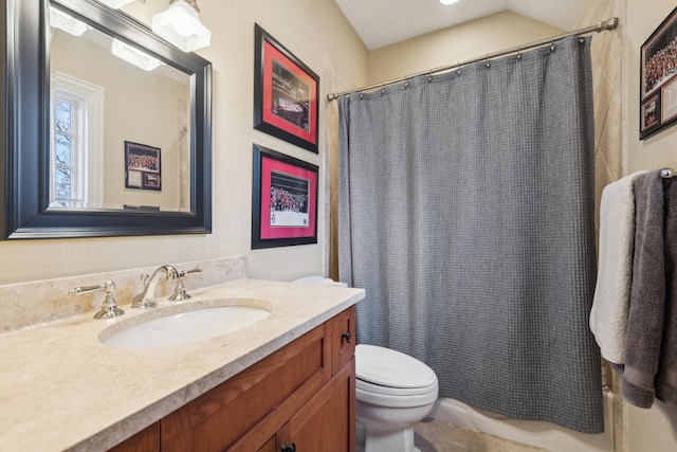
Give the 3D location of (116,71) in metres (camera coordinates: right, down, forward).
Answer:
(-0.66, -0.46, 0.88)

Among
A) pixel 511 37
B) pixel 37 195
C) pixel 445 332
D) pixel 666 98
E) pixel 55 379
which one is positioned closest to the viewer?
pixel 55 379

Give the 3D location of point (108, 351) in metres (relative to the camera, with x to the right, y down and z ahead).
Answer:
(-0.43, 0.24, 0.56)

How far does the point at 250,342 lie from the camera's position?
60 cm

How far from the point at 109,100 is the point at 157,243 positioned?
445mm

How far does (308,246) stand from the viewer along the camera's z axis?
1.77 m

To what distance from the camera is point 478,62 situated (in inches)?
62.2

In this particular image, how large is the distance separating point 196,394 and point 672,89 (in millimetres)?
1467

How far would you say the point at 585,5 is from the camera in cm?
165

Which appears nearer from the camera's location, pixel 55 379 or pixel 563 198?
pixel 55 379

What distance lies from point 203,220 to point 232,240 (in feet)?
0.57

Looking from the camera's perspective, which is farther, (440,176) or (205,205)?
(440,176)

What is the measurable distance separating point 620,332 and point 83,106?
1.69 m

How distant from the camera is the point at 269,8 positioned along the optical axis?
4.76 feet

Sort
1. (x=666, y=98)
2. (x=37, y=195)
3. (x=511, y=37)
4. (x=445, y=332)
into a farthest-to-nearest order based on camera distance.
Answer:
(x=511, y=37)
(x=445, y=332)
(x=666, y=98)
(x=37, y=195)

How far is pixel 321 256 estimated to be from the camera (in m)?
1.89

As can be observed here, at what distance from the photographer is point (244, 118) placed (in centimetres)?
130

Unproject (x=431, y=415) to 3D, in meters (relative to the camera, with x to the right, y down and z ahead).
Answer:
(0.53, 1.08, 1.69)

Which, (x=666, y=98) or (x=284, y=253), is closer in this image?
(x=666, y=98)

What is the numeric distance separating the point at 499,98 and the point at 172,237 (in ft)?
5.39

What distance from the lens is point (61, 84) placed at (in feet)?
2.49

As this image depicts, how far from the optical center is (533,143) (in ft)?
4.75

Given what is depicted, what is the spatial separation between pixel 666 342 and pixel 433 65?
2176mm
